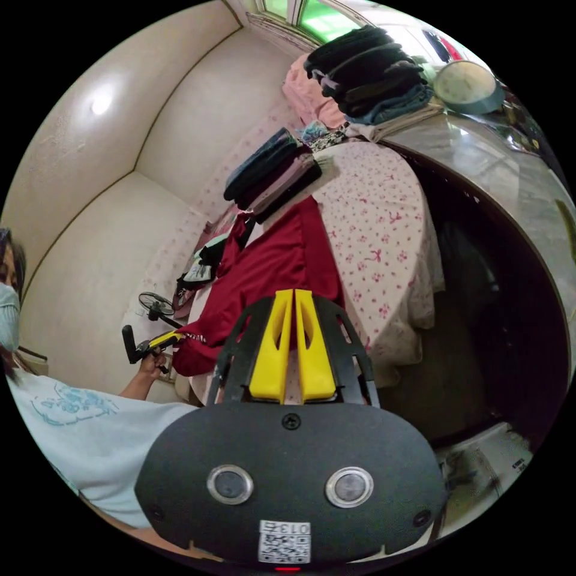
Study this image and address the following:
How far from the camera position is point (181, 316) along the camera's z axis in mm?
1893

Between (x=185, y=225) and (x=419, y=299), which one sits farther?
(x=185, y=225)

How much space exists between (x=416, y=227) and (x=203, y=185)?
3.416 m

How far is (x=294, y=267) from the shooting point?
0.376 meters

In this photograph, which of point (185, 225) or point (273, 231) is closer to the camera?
point (273, 231)

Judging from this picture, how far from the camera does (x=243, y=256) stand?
672 millimetres

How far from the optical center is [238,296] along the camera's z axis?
0.546 m

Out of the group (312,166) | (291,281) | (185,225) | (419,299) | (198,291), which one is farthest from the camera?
(185,225)

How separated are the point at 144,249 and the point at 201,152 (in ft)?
6.082

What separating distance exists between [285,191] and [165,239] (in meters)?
2.607

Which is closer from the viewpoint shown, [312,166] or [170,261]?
[312,166]

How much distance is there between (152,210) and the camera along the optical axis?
2.146 meters

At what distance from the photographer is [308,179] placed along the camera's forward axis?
571 mm

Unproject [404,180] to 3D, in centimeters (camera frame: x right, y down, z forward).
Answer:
(26.1, -25.1, 27.6)

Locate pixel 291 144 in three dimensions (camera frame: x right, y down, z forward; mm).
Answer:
(8, -508, 446)

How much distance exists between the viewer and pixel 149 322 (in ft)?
5.366

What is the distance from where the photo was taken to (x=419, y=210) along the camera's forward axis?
230 mm

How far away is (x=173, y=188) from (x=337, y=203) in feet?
11.820

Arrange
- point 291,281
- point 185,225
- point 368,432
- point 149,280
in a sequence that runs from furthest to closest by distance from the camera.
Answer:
point 185,225 > point 149,280 > point 291,281 > point 368,432

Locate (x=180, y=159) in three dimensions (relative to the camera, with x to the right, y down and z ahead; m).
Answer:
(-1.920, -2.340, 2.049)

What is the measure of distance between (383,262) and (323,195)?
1.132ft

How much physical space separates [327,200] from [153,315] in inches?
74.80

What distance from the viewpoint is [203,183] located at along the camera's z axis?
96.48 inches
